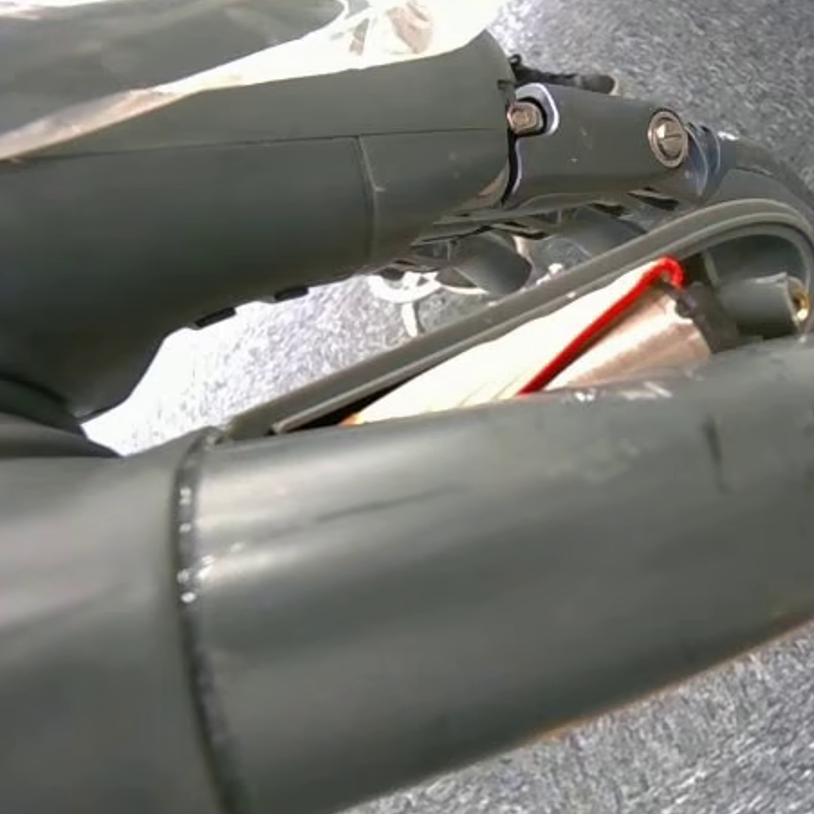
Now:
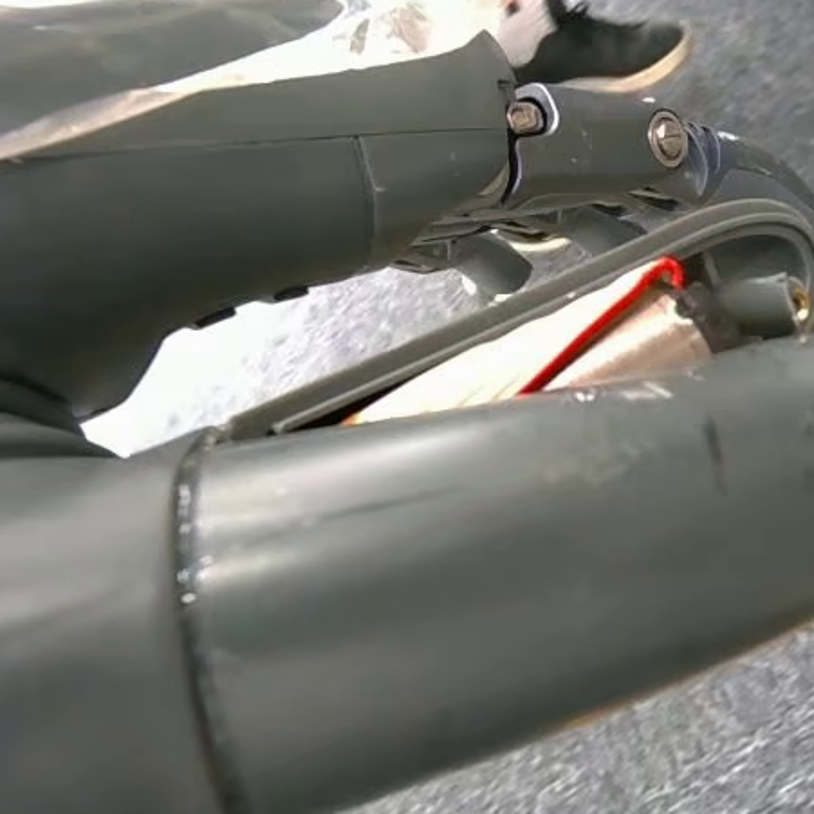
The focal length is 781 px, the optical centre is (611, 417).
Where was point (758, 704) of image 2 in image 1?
[699, 735]
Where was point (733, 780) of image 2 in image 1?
[677, 812]
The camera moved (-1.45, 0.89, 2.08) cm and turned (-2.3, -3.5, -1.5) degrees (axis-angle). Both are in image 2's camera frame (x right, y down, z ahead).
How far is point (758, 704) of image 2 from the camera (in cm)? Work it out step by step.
In image 1: (699, 735)
Lens distortion: small
Without the rotation = (699, 735) rotated by (2.3, 3.5, 1.5) degrees = (738, 704)
Parallax in x = 738 − 758 = -20 px
Pixels from centre = 738 − 611 = 127 px
Depth = (focal length × move right − pixels from centre × move ahead) / parallax = (781 × (-1.45) − 127 × 2.08) / (-20) = (-1132.45 − 264.16) / (-20) = -1396.61 / (-20) = 69.8 cm
